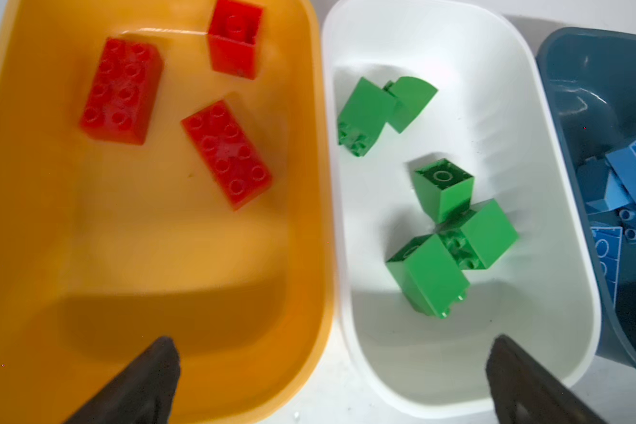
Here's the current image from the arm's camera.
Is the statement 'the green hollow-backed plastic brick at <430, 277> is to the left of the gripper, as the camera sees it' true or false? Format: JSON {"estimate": "false"}
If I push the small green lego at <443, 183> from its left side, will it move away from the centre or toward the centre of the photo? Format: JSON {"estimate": "away from the centre"}
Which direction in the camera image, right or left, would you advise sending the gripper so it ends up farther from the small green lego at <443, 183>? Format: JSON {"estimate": "left"}
